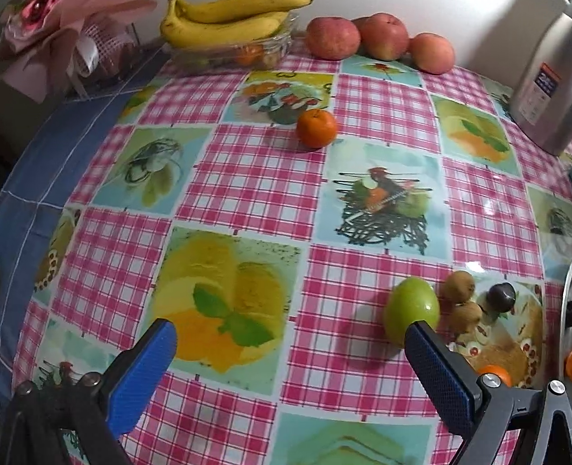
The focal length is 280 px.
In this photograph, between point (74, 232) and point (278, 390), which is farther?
point (74, 232)

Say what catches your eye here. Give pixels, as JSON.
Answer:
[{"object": "green fruit", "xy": [411, 317]}, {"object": "steel jug", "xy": [569, 73]}, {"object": "pink bouquet", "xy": [60, 15]}]

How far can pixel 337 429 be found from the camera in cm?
15.2

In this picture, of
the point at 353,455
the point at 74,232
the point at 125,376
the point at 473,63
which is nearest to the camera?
the point at 125,376

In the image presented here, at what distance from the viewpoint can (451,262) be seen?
0.20 meters

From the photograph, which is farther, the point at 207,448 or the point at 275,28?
the point at 275,28

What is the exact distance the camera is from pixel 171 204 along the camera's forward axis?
241mm

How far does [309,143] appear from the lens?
0.25 meters

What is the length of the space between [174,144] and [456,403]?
0.32 m

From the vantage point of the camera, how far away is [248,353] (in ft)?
0.59

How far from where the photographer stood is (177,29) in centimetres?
28.1

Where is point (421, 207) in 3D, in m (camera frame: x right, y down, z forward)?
(0.122, -0.023, 0.225)

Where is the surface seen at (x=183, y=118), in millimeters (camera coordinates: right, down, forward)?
(-124, -138, 296)

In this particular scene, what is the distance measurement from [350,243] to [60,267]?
29.4 cm

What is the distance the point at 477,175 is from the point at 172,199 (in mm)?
316

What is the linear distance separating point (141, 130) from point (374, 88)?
0.30 meters

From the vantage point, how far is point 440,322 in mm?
180

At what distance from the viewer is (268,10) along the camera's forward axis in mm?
298
